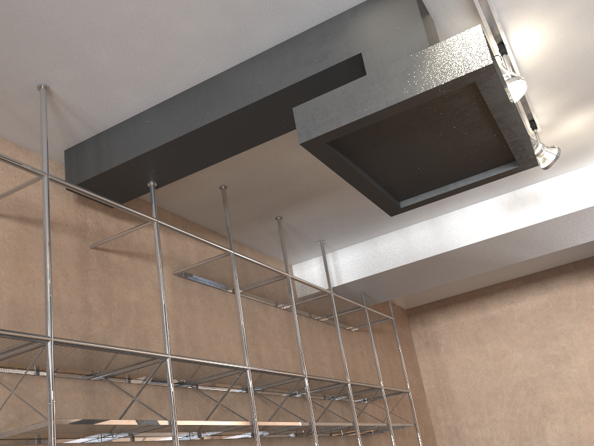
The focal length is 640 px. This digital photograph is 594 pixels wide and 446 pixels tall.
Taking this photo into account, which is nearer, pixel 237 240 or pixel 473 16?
pixel 473 16

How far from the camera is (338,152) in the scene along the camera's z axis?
1.96 meters

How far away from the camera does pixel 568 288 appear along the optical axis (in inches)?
236

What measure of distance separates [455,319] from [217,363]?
421cm

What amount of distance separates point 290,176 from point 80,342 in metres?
1.52

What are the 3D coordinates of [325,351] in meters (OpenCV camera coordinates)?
(0.21, 0.92, 4.61)

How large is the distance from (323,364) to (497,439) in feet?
7.97

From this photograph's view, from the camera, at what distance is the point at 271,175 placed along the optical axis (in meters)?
3.25

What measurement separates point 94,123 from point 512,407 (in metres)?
4.87

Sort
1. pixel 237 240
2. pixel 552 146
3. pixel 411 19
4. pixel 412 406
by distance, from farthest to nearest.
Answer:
pixel 412 406 → pixel 237 240 → pixel 552 146 → pixel 411 19

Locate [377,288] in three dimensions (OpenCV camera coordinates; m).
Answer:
(0.58, 0.46, 4.57)

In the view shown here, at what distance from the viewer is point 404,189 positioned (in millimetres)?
2333

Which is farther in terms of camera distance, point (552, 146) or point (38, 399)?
point (552, 146)

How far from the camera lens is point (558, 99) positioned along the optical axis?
3.02m

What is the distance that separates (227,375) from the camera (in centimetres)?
297

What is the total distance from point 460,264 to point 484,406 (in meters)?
2.33

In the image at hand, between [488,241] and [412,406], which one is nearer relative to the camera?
[488,241]

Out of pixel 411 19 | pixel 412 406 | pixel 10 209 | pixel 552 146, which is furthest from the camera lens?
pixel 412 406

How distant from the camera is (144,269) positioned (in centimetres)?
309

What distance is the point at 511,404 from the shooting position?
19.5 feet

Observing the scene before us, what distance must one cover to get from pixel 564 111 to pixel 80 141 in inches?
88.4

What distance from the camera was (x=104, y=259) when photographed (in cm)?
286

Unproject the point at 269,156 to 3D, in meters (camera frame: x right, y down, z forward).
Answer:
(-0.13, -0.31, 3.07)
